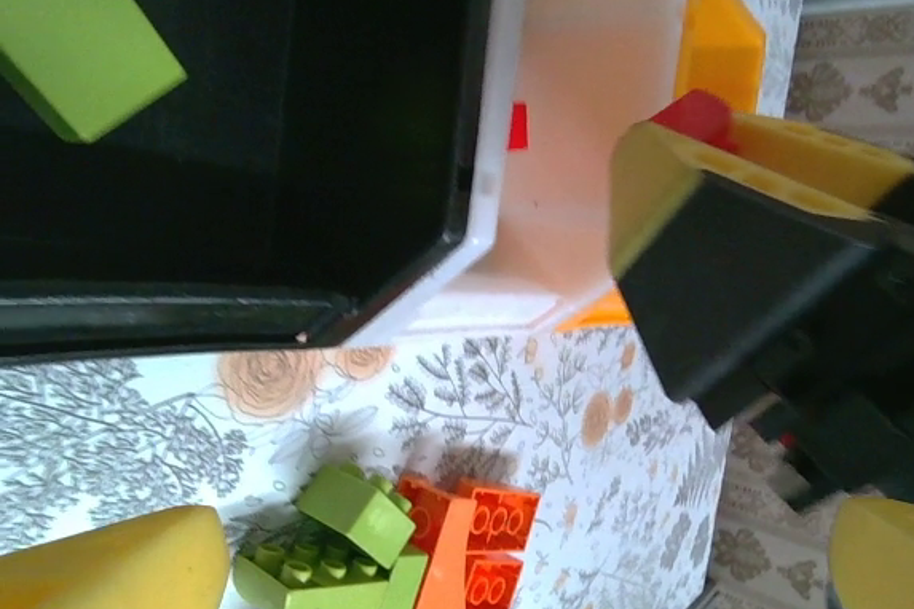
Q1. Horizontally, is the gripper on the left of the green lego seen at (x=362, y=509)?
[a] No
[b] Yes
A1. [a] No

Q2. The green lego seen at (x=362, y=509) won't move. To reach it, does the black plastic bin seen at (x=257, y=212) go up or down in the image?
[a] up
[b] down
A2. [b] down

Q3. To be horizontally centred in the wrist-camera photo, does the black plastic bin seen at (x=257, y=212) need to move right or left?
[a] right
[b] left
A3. [a] right

